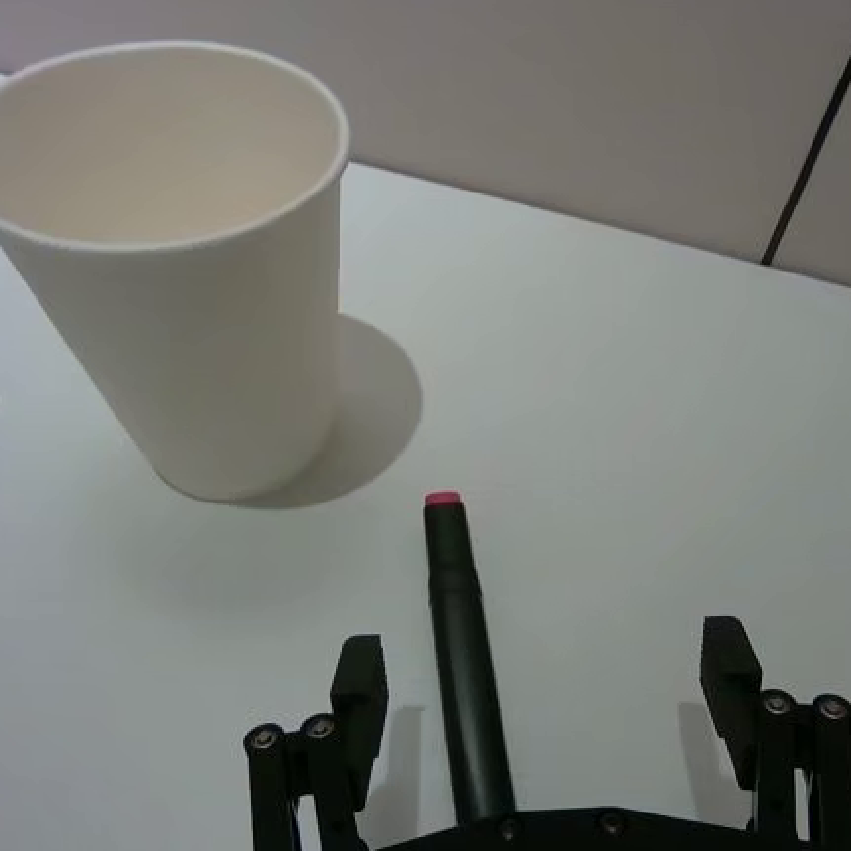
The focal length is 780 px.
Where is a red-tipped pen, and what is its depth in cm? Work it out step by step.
Position in the image: (461, 634)
Endpoints: (438, 661), (490, 652)
Size in pixels = sqrt((490 - 438)^2 + (661 - 652)^2) = 53 px
True size: about 1.5 cm
Distance = focal length * true size / size in pixels = 780 * 1.5 / 53 = 22.1 cm
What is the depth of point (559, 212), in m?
0.368
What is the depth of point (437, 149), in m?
0.361
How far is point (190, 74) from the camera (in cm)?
20.9
